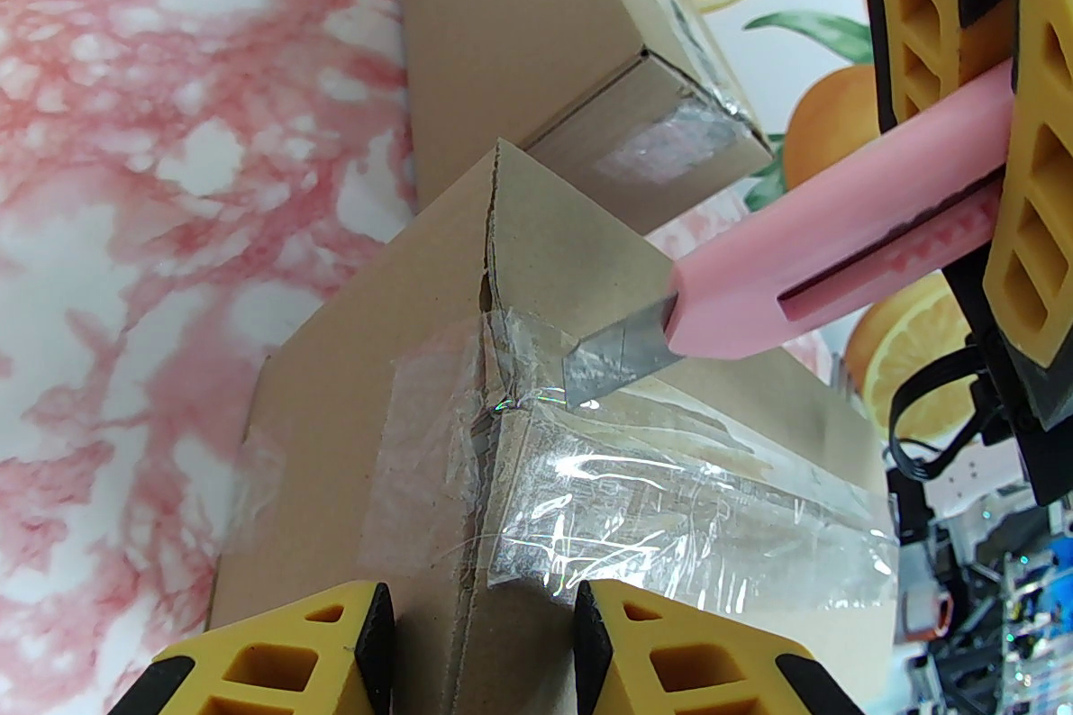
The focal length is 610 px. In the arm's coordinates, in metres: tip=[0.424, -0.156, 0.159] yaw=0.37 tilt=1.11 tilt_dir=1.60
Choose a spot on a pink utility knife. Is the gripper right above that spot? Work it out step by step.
Pink utility knife: pixel (821, 266)
Going straight down, the gripper lands at: (448, 586)
Offset right in the picture: about 0.006 m
Offset up in the picture: about 0.028 m
Picture right, in the arm's axes = (cos(yaw), sin(yaw)) = (cos(0.37), sin(0.37)) = (0.932, 0.362)
Picture up, in the arm's axes = (-sin(yaw), cos(yaw)) = (-0.362, 0.932)
Move = offset right * picture right + offset up * picture up = 0.006 * (0.932, 0.362) + 0.028 * (-0.362, 0.932) = (-0.005, 0.028) m
New position = tip + move = (0.424, -0.156) + (-0.005, 0.028) = (0.419, -0.128) m
Distance to move = sqrt((-0.005)^2 + 0.028^2) = 0.028 m
Lined up (within 0.02 m)? 0.028 >= 0.02, so no
